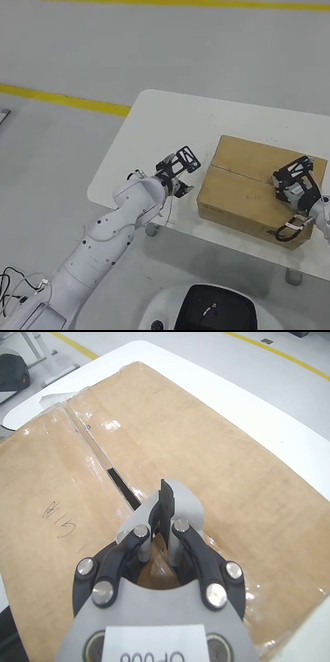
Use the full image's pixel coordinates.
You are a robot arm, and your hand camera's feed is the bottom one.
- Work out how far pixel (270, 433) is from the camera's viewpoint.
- About 33.1 centimetres from the camera.
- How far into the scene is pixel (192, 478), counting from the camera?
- Its depth is about 13.5 centimetres.
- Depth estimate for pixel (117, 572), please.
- Looks like 6.5 centimetres.
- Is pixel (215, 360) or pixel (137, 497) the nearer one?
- I'd say pixel (137, 497).
